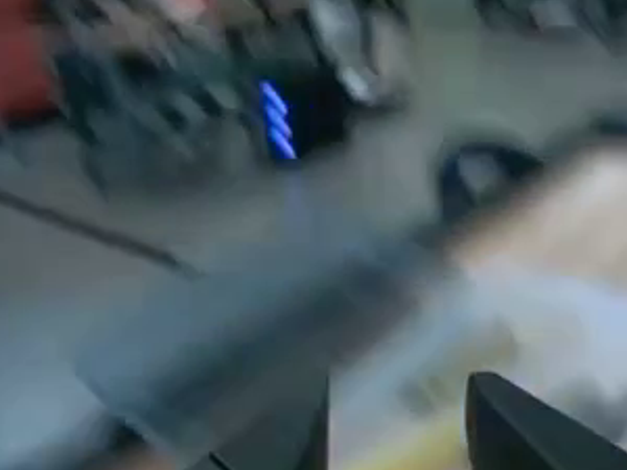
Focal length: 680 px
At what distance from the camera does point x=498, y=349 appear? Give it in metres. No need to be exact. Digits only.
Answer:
0.39
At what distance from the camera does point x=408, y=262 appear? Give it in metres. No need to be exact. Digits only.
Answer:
0.46
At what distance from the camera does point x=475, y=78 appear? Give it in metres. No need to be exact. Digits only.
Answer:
4.56
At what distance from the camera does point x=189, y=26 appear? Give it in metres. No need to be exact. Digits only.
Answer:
3.66
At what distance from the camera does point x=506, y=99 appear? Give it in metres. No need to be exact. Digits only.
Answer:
3.94
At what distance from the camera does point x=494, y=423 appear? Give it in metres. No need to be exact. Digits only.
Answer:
0.09
